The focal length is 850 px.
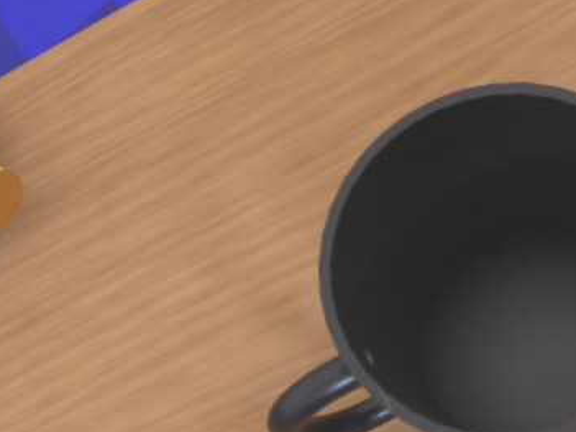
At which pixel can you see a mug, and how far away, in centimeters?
(501,278), 29.2 centimeters

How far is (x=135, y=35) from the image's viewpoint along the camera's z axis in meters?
0.39

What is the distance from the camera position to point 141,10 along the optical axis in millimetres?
388

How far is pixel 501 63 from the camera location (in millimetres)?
320

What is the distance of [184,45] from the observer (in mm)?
374

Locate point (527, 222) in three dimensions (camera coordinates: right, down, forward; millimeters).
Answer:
(84, 2, 294)

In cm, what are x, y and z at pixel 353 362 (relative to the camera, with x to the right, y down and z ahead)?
(1.5, 3.4, 19.7)

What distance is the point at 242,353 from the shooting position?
0.32 m

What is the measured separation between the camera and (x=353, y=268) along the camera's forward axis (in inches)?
8.82

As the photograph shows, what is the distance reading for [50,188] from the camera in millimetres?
377

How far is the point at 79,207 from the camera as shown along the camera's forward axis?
0.37 metres
